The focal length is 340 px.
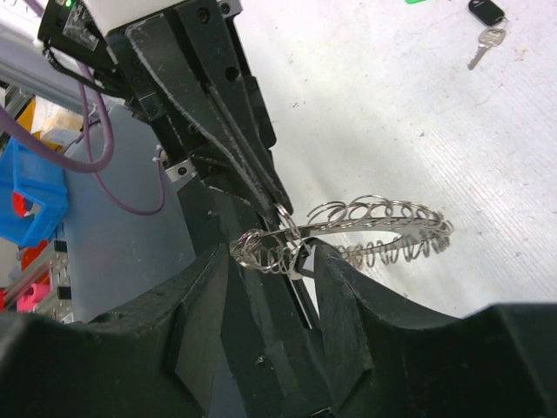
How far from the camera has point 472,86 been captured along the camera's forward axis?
39.0 cm

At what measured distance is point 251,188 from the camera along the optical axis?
6.89 inches

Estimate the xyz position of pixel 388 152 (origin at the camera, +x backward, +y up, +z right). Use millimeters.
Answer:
(-428, 69, 140)

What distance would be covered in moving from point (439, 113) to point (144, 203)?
1.790 ft

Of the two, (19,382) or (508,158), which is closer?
(19,382)

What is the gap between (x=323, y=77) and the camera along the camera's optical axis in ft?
1.677

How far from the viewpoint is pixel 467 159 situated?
0.375 meters

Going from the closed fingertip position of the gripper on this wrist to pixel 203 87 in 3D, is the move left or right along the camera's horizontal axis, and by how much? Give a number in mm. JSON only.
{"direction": "left", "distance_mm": 36}

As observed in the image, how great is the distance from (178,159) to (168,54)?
0.074 meters

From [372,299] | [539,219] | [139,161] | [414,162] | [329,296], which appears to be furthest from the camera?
[139,161]

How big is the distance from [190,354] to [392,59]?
0.473m

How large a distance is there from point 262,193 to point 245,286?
1.159 ft

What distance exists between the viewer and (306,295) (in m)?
0.447

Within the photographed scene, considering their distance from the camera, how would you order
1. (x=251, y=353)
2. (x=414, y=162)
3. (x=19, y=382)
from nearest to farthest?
1. (x=19, y=382)
2. (x=414, y=162)
3. (x=251, y=353)

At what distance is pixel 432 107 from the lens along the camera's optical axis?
41.0 cm

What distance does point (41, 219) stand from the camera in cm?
80.7

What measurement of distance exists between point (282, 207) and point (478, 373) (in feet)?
0.450

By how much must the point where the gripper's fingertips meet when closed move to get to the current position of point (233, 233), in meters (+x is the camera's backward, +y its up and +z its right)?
(-0.388, -0.022, -0.064)

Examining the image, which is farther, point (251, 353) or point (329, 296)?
point (251, 353)

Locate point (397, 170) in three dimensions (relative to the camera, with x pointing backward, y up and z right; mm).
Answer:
(-417, 46, 147)

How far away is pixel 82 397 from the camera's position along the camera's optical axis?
1.70 inches

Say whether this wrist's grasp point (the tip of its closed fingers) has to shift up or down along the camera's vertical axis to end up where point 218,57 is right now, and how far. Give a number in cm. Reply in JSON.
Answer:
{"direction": "up", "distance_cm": 9.8}

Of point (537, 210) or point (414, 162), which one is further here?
point (414, 162)

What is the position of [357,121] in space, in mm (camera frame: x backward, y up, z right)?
(-463, 116, 109)

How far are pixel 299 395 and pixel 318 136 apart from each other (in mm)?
343

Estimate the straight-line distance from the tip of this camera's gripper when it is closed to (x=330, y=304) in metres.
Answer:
0.048

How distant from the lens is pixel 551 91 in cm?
34.6
